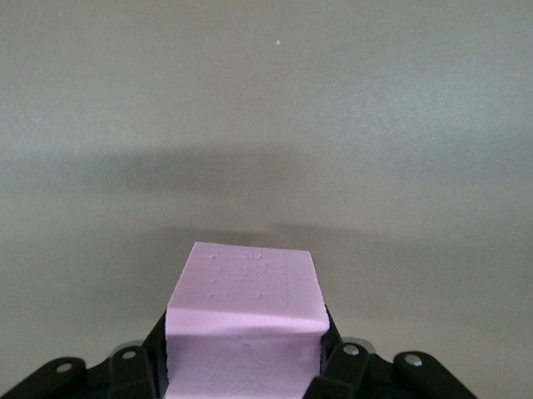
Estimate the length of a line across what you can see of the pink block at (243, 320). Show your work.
Physical size ≈ 6.1 cm
Edges: (166, 320), (327, 320)
Apparent size = 327 - 166 = 161 px
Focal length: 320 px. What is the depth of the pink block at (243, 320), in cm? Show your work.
Distance = focal length × physical size / apparent size = 320 × 6.1 / 161 = 12.1 cm
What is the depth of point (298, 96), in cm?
21.7
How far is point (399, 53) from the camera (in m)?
0.210
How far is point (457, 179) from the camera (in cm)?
22.2
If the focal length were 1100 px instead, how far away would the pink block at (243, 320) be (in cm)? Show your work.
Distance = focal length × physical size / apparent size = 1100 × 6.1 / 161 = 41.7 cm
